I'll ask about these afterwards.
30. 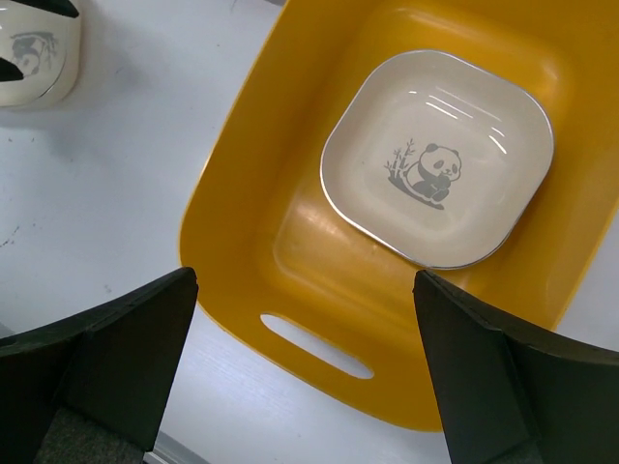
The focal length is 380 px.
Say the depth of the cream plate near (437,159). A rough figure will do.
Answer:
29 cm
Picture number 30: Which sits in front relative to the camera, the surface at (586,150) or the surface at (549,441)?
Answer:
the surface at (549,441)
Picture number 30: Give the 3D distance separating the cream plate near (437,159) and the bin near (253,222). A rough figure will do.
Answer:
16 cm
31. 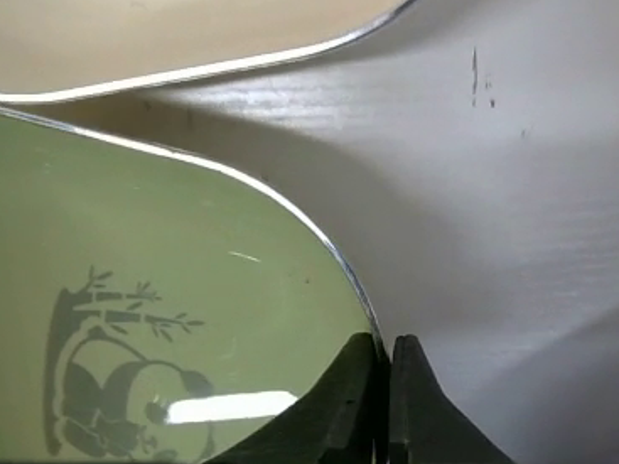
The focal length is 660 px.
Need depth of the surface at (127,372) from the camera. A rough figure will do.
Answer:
18 cm
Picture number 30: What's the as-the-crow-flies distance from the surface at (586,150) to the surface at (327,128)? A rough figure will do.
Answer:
19 cm
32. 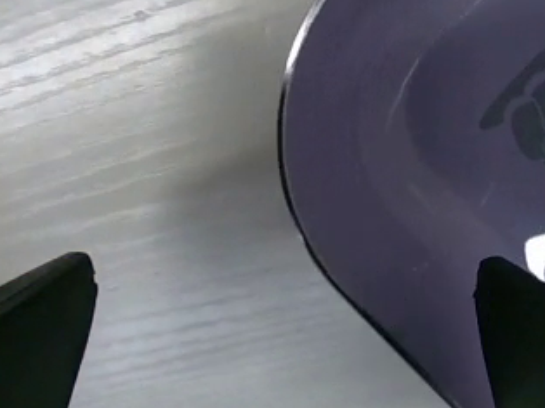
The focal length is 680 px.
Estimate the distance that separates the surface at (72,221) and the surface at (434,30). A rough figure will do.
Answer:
10 cm
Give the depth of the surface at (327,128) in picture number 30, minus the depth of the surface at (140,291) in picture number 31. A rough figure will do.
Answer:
16 cm
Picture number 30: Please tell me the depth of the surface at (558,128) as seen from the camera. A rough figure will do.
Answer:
29 cm
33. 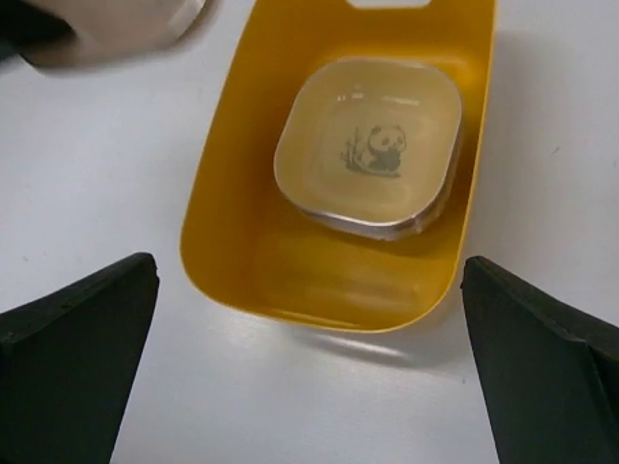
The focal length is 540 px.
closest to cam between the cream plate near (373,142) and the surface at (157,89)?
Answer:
the cream plate near (373,142)
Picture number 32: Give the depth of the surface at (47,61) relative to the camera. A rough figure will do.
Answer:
17 cm
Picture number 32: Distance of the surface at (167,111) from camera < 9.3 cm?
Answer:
no
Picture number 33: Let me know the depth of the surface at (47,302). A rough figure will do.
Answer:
11 cm
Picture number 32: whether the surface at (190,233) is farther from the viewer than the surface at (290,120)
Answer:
yes
